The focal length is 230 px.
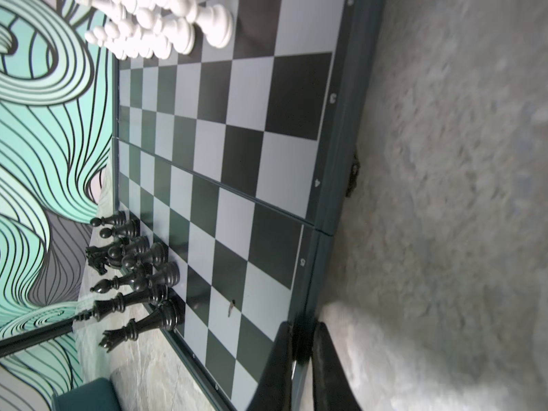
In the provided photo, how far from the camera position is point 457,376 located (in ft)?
0.24

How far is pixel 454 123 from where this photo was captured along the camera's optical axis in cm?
6.7

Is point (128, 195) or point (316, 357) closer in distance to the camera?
point (316, 357)

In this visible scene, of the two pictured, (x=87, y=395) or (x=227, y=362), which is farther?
(x=87, y=395)

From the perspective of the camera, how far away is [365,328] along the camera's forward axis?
0.10 m

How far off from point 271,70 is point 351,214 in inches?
2.56

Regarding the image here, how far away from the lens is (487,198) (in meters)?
0.06

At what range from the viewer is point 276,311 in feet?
0.34

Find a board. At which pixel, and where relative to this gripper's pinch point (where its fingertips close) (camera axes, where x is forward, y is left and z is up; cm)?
(234, 160), offset (2.2, 2.9, 7.0)

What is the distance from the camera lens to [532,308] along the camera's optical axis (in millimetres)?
57

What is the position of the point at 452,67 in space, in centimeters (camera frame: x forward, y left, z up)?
(6.7, -5.7, 4.1)

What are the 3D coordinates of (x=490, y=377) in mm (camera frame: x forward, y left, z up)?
(66, -68, -51)

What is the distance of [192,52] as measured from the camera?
5.41 inches

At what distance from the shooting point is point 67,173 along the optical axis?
14.72 inches

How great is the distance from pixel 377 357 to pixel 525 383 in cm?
4.6

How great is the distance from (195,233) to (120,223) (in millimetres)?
145

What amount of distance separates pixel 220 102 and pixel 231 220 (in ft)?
0.18

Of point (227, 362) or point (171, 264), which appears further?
point (171, 264)
